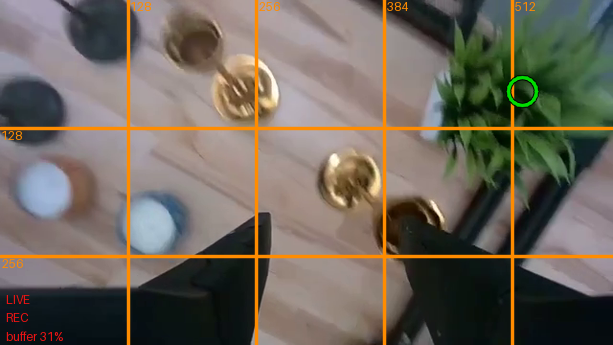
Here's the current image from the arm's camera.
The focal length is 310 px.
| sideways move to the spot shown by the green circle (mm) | right by 117 |
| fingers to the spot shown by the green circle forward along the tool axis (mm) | 92 |
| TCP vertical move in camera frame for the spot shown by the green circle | up |
